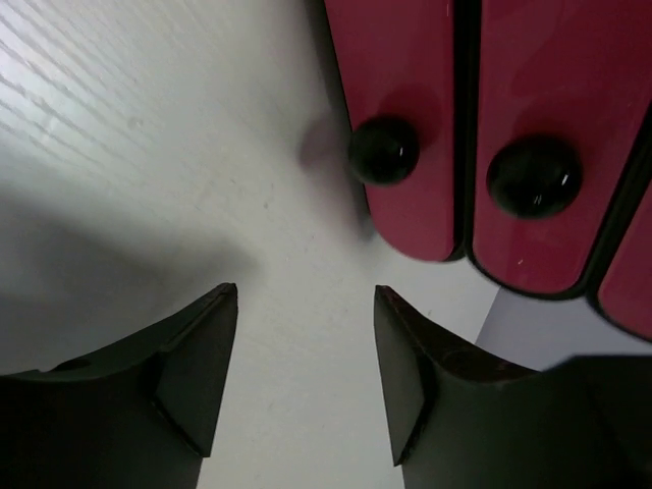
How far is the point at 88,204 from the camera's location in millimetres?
118

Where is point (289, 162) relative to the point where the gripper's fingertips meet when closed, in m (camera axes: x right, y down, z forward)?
(-0.008, -0.056, 0.033)

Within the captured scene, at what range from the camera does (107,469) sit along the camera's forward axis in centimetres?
6.5

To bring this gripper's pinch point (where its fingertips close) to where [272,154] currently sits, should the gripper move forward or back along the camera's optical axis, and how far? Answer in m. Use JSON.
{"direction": "forward", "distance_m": 0.023}

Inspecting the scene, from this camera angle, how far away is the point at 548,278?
0.195m

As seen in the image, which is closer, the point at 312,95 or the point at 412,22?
the point at 412,22

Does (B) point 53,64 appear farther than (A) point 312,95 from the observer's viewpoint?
No

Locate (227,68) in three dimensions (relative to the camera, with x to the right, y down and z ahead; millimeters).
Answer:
(-32, -63, 140)

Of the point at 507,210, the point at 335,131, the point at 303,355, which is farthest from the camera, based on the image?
the point at 303,355

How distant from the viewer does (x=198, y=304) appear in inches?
4.69

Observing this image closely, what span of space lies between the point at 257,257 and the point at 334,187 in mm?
61

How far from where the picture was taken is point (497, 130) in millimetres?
149

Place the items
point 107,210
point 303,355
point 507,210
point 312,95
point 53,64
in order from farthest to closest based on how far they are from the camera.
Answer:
1. point 303,355
2. point 312,95
3. point 507,210
4. point 107,210
5. point 53,64

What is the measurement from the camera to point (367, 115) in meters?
0.178

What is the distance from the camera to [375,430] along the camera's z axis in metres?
0.426

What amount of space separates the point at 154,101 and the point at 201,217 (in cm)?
4.5

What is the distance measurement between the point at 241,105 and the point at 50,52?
0.065m

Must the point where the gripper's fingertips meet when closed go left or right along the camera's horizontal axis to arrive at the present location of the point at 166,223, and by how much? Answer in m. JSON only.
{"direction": "left", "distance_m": 0.048}

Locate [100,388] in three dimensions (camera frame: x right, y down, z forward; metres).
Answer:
(-0.032, 0.021, 0.058)

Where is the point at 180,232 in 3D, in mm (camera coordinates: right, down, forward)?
(-51, -6, 148)

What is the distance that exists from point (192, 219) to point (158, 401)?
0.084 metres

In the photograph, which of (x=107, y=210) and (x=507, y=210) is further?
(x=507, y=210)

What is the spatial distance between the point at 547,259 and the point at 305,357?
14.8 cm

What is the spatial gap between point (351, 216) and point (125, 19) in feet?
0.518

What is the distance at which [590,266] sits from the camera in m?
0.174

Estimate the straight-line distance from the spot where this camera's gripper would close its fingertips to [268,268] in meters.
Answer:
0.050

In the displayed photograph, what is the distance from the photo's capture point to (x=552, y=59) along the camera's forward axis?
12.1 centimetres
